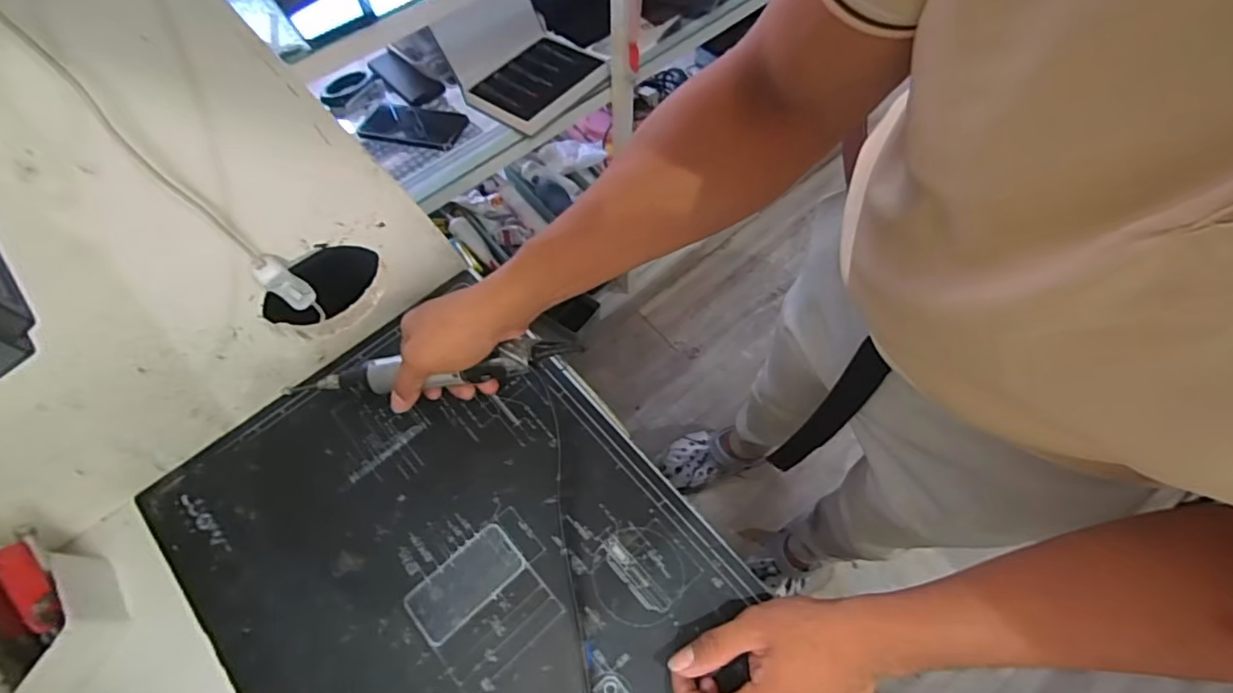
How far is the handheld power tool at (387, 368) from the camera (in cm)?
49.3
